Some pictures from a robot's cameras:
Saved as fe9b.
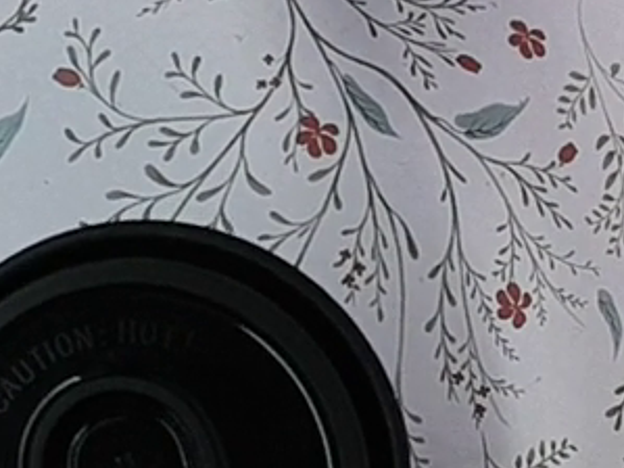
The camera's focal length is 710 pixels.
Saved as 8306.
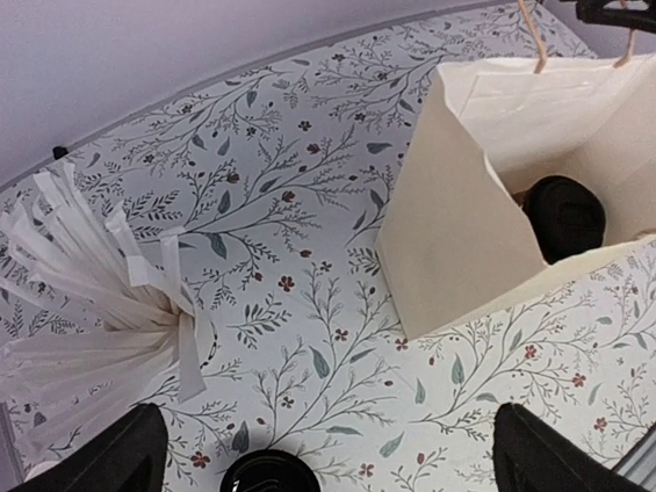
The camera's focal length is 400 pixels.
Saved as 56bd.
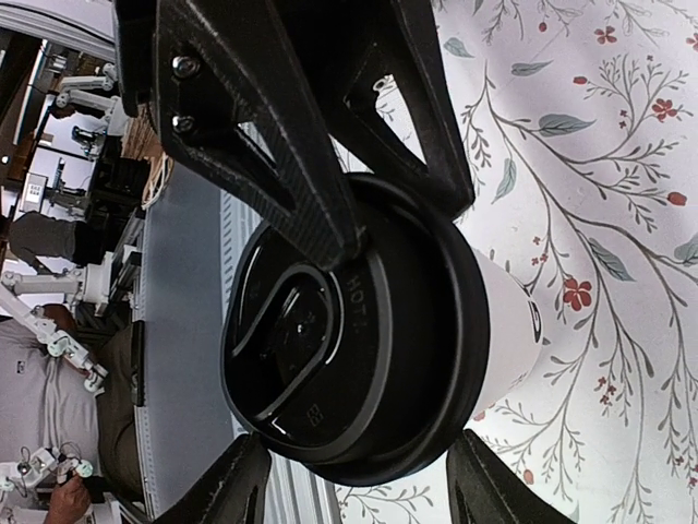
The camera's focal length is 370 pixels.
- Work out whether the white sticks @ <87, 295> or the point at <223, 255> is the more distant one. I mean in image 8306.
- The point at <223, 255>.
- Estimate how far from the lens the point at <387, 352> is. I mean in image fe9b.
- 9.0 in.
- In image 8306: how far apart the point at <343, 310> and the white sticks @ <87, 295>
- 9.7 in.
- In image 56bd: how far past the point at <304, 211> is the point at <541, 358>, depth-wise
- 3.2 in.
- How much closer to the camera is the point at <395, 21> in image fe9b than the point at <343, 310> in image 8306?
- 5.7 in.
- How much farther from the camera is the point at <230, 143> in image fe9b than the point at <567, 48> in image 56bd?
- 2.9 in.
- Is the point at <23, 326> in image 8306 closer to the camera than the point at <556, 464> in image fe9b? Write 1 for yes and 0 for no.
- 0
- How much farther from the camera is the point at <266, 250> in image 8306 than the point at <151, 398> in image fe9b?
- 13.1 in.
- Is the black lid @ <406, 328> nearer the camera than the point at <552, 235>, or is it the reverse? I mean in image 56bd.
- The black lid @ <406, 328>.
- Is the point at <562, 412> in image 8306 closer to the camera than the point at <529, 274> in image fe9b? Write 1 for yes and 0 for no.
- 0
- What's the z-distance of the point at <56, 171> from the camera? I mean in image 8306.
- 18.8 in.
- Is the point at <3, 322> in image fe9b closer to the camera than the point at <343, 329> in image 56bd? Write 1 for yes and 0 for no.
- 0
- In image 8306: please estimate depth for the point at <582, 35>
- 24.9 in.
